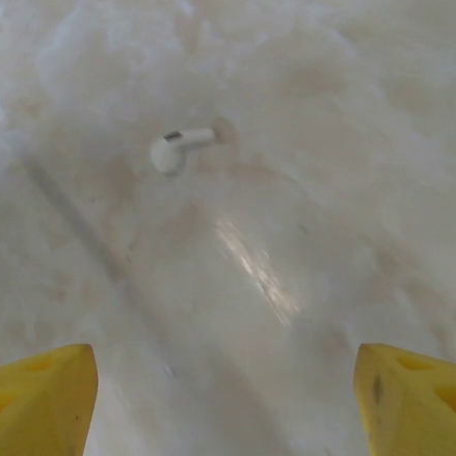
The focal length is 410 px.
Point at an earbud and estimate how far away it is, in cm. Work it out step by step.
Location: (180, 150)
Endpoints: (154, 167), (199, 128)
Size in the image = sqrt((199 - 154)^2 + (167 - 128)^2) = 60 px
Physical size: about 2.8 cm
Distance from the camera = focal length * physical size / size in the image = 410 * 2.8 / 60 = 19.1 cm
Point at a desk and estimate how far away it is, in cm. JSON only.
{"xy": [390, 82], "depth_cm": 18.6}
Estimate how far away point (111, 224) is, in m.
0.200
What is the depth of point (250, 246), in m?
0.181
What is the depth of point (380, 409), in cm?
8.0
